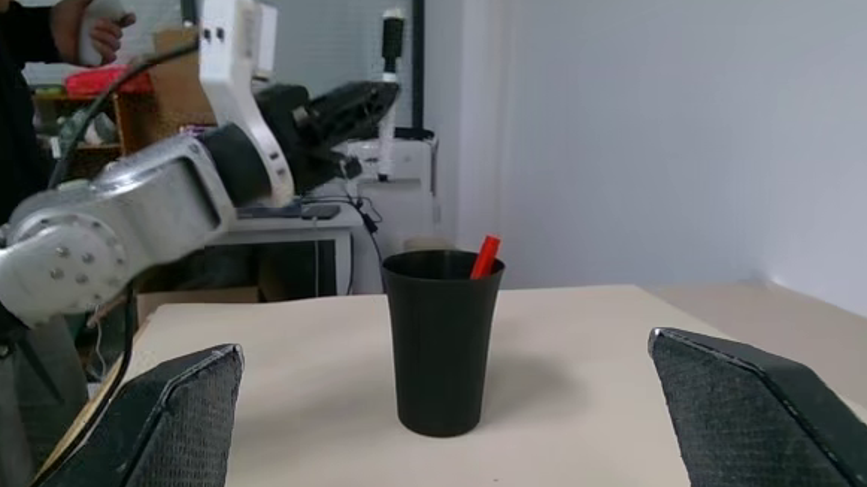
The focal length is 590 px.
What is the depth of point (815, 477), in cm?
6.3
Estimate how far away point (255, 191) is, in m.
0.324
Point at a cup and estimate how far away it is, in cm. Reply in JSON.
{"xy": [436, 357], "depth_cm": 37.4}
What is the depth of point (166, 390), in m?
0.073
